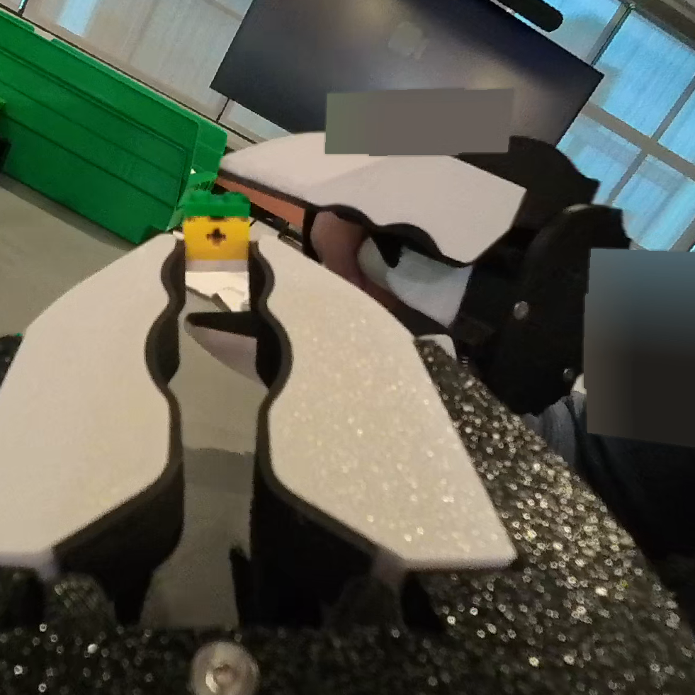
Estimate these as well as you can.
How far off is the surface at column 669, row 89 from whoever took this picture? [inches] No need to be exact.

182 inches

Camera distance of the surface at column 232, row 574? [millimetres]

217 millimetres

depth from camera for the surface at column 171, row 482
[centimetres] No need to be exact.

7 centimetres

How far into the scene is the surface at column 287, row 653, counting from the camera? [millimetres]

55 millimetres

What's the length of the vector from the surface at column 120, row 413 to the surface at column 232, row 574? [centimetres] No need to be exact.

16 centimetres

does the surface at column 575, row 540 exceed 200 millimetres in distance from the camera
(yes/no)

No

